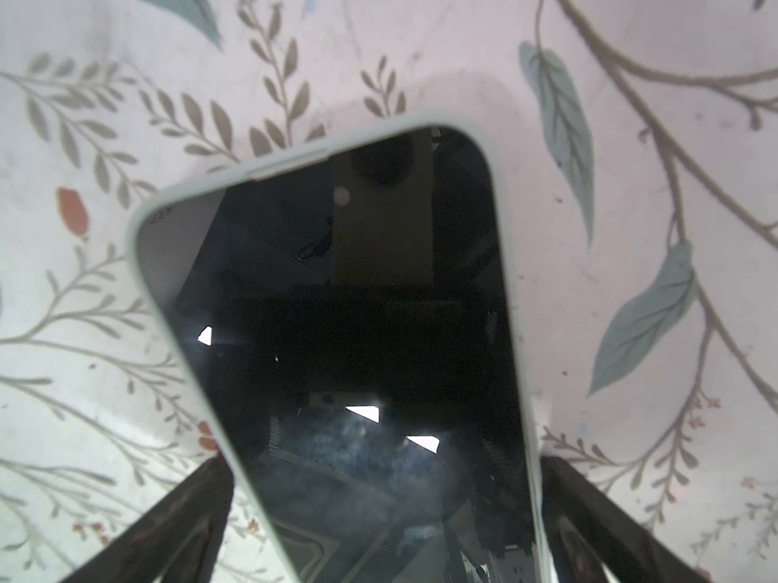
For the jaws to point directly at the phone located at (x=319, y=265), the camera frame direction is up.
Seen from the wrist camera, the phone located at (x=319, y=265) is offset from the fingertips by 16 mm left.
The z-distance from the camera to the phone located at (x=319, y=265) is 72 mm.
